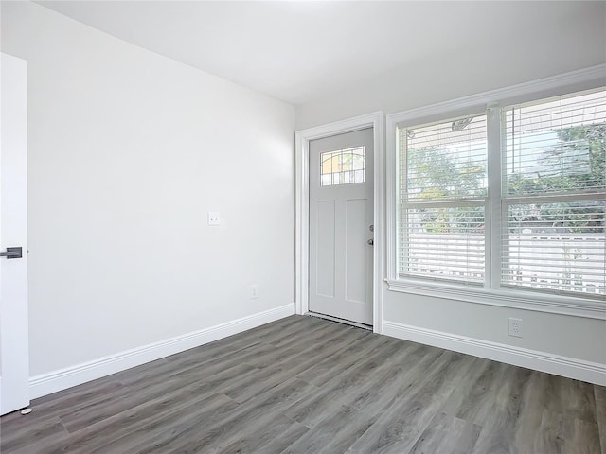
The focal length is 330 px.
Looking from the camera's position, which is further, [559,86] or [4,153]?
[559,86]

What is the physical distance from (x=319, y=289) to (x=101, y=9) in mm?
3112

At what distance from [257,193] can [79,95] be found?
5.60 ft

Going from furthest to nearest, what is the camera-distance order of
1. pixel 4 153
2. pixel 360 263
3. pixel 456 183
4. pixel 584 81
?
pixel 360 263 > pixel 456 183 > pixel 584 81 > pixel 4 153

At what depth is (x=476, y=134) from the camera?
2.72 meters

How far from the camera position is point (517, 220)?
253cm

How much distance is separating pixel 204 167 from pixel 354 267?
71.4 inches

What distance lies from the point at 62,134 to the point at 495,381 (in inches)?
132

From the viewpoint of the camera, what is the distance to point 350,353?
278 centimetres

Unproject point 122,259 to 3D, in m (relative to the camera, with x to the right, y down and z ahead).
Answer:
(-1.35, 0.24, 2.49)

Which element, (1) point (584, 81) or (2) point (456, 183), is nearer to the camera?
(1) point (584, 81)

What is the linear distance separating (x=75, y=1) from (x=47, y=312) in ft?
6.43

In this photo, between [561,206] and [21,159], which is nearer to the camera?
[21,159]

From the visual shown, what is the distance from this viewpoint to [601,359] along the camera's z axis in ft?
7.22

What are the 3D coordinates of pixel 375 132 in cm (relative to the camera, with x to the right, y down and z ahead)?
(70, -92, 323)

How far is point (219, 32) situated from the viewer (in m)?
2.42

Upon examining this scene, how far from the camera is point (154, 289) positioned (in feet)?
8.80

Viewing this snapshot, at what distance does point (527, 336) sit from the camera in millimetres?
2467

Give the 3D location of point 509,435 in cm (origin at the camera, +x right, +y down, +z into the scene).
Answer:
(106, 107, 171)

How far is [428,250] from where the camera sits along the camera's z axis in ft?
9.77

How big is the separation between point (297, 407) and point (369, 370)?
28.2 inches

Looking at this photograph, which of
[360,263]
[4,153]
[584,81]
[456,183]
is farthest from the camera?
[360,263]

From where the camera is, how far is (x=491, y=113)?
2.63 m
